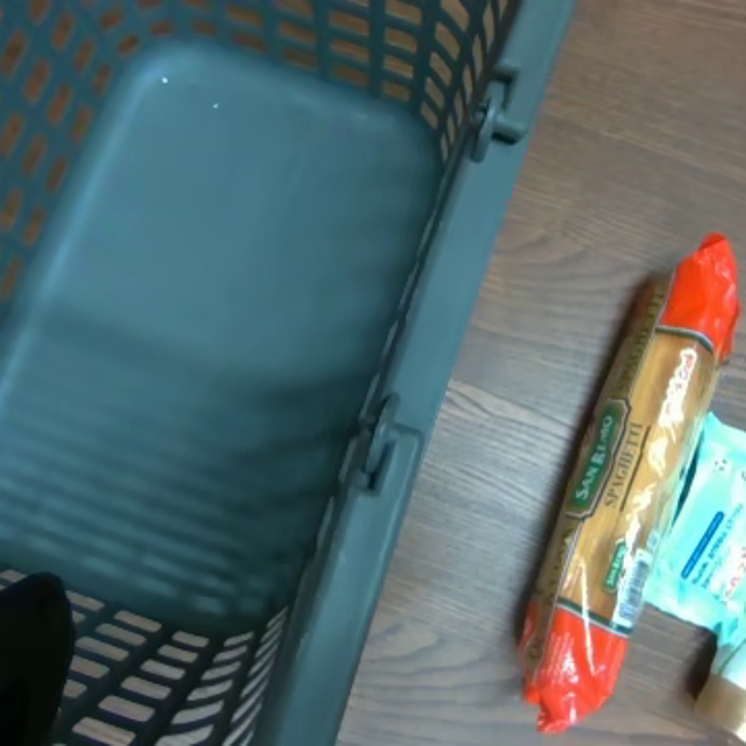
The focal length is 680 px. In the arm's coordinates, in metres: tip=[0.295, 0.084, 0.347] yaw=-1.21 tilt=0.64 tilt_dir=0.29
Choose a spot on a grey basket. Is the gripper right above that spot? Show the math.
Grey basket: at (434, 355)
Going straight down, the gripper lands at: (394, 559)
Gap right in the image: about 0.010 m
Gap up in the image: about 0.054 m
Image right, in the arm's axes = (cos(yaw), sin(yaw)) = (cos(-1.21), sin(-1.21)) = (0.353, -0.936)
Image up, in the arm's axes = (-sin(yaw), cos(yaw)) = (0.936, 0.353)
Move = gap right * image right + gap up * image up = 0.010 * (0.353, -0.936) + 0.054 * (0.936, 0.353) = (0.054, 0.010) m
New position = tip + move = (0.295, 0.084) + (0.054, 0.010) = (0.349, 0.094) m
Length of the move = sqrt(0.054^2 + 0.010^2) = 0.055 m
Lined up (within 0.02 m)? 0.055 >= 0.02, so no
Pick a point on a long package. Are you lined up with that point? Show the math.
Long package: at (630, 488)
Going straight down, the gripper lands at: (394, 559)
Gap right in the image: about 0.146 m
Gap up in the image: about 0.022 m
Image right, in the arm's axes = (cos(yaw), sin(yaw)) = (cos(-1.21), sin(-1.21)) = (0.353, -0.936)
Image up, in the arm's axes = (-sin(yaw), cos(yaw)) = (0.936, 0.353)
Move = gap right * image right + gap up * image up = 0.146 * (0.353, -0.936) + 0.022 * (0.936, 0.353) = (0.072, -0.129) m
New position = tip + move = (0.295, 0.084) + (0.072, -0.129) = (0.367, -0.045) m
Length of the move = sqrt(0.072^2 + (-0.129)^2) = 0.148 m
Lined up (within 0.02 m)? 0.148 >= 0.02, so no
